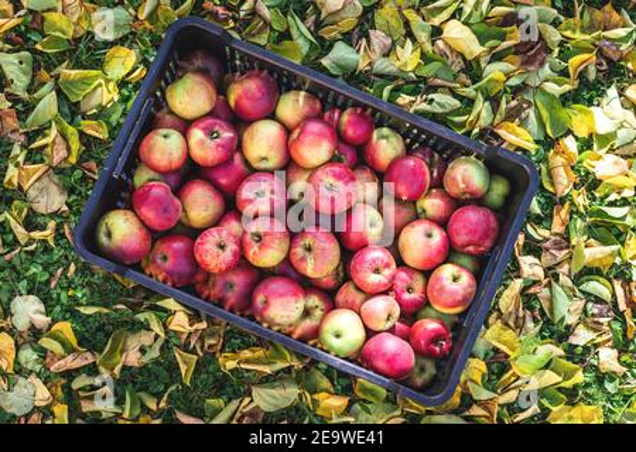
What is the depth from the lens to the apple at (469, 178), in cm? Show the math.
Opposite edges: (443, 178), (489, 177)
Physical size across the line of sight: about 14.5 cm
Size in pixels = sqrt((489 - 443)^2 + (178 - 177)^2) = 46 px
Focal length: about 740 px
Distance = focal length * physical size / size in pixels = 740 * 14.5 / 46 = 233.3 cm
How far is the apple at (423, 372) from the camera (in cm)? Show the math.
Opposite edges: (429, 358), (416, 389)
Physical size across the line of sight: about 10.2 cm
Size in pixels = sqrt((429 - 416)^2 + (389 - 358)^2) = 34 px
Distance = focal length * physical size / size in pixels = 740 * 10.2 / 34 = 222.0 cm
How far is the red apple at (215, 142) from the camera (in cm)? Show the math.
Opposite edges: (186, 142), (238, 142)
Physical size across the line of sight: about 15.6 cm
Size in pixels = 238 - 186 = 52 px
Distance = focal length * physical size / size in pixels = 740 * 15.6 / 52 = 222.0 cm
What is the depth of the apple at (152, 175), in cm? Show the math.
Opposite edges: (133, 174), (180, 183)
Physical size across the line of sight: about 14.6 cm
Size in pixels = sqrt((180 - 133)^2 + (183 - 174)^2) = 48 px
Distance = focal length * physical size / size in pixels = 740 * 14.6 / 48 = 225.1 cm
